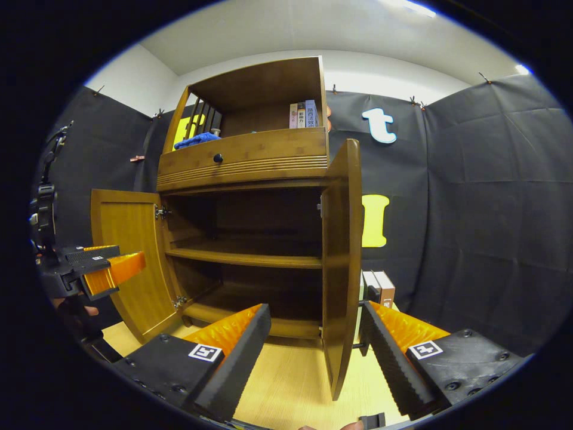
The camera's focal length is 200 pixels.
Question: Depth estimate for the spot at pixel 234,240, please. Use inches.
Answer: That's 32.6in.

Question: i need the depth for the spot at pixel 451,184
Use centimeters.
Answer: Roughly 75.1cm from the viewpoint.

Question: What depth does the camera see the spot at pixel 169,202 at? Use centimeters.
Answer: I'd estimate 62.5cm.

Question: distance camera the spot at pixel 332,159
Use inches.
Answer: 39.4in or so.

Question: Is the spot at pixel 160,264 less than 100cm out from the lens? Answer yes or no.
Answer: Yes.

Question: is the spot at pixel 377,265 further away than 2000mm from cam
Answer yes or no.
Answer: No.

